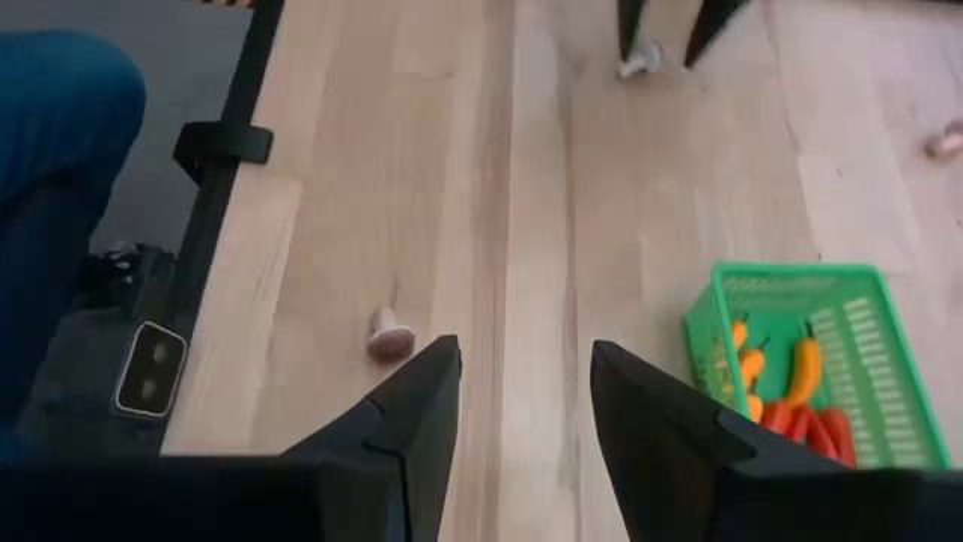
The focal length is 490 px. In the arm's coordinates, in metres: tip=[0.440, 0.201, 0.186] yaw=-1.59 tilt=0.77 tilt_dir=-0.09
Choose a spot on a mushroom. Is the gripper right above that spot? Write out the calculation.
Mushroom: at (393, 336)
Where the gripper would land: (482, 435)
Offset right in the image ≈ -0.051 m
Offset up in the image ≈ 0.049 m
Image right, in the arm's axes = (cos(yaw), sin(yaw)) = (cos(-1.59), sin(-1.59)) = (-0.019, -1.000)
Image up, in the arm's axes = (-sin(yaw), cos(yaw)) = (1.000, -0.019)
Move = offset right × image right + offset up × image up = -0.051 × (-0.019, -1.000) + 0.049 × (1.000, -0.019) = (0.050, 0.050) m
Goal = tip + move = (0.440, 0.201) + (0.050, 0.050) = (0.490, 0.251) m
Distance to move = √(0.050² + 0.050²) = 0.071 m
Lined up (within 0.02 m)? 0.071 ≥ 0.02, so no
